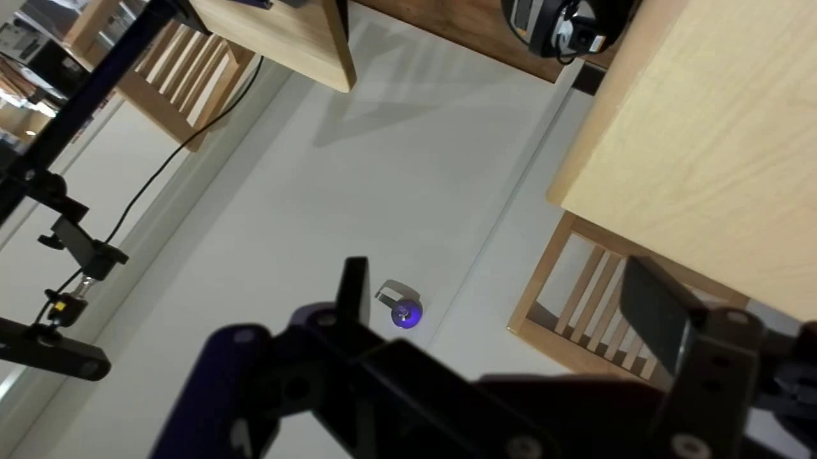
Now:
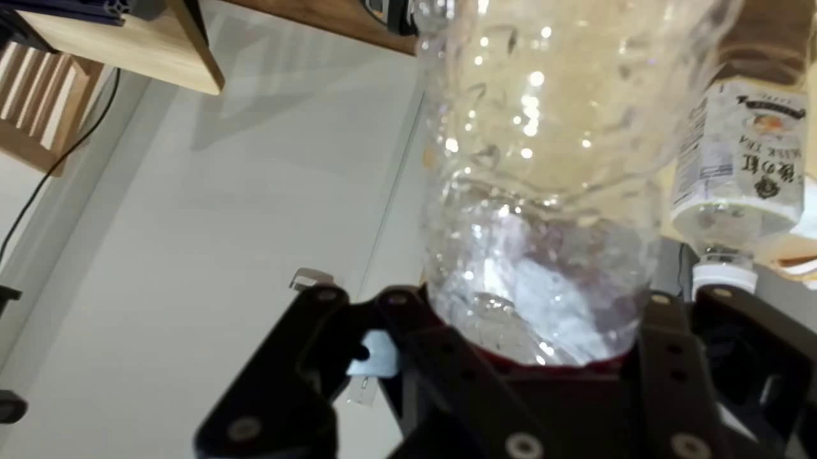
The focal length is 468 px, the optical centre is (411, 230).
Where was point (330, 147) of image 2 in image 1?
[444, 162]
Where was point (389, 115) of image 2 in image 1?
[510, 139]
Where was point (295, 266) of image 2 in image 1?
[384, 277]
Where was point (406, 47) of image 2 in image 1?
[541, 71]
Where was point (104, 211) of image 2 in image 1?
[226, 190]
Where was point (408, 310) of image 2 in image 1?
on the gripper
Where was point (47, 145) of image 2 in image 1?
[191, 122]
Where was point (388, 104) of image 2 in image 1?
[511, 128]
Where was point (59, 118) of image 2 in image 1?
[206, 99]
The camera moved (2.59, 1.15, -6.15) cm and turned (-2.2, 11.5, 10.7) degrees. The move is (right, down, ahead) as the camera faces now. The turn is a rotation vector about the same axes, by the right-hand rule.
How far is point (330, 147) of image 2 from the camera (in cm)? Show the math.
Match in image 1: (444, 162)
Lens distortion: small
With the camera's turn undone = (444, 162) rotated by (2.2, -11.5, -10.7) degrees = (335, 147)
Parallax in x = 335 - 330 = 5 px, too small to triangulate
Depth by eye ≈ 162.6 cm
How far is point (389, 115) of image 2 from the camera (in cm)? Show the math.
Match in image 1: (510, 139)
Lens distortion: small
With the camera's turn undone = (510, 139) rotated by (2.2, -11.5, -10.7) degrees = (396, 114)
Parallax in x = 396 - 389 = 7 px, too small to triangulate
Depth by eye ≈ 167.0 cm
